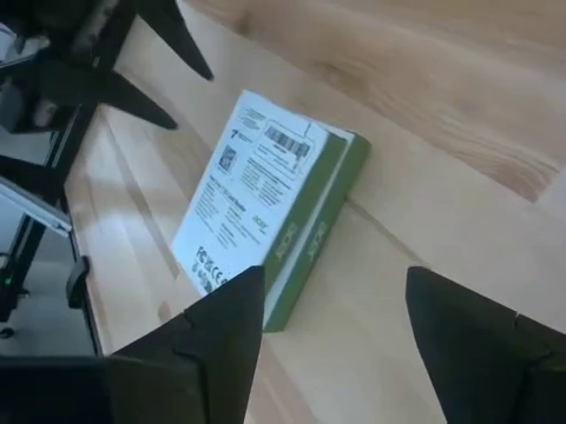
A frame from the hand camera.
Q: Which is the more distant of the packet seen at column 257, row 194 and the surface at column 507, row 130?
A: It's the packet seen at column 257, row 194.
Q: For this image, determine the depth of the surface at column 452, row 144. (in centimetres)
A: Maybe 16.6cm.
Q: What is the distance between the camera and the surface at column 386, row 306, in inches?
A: Looks like 6.8in.
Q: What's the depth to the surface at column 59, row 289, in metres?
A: 0.522m.
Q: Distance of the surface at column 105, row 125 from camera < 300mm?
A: No.
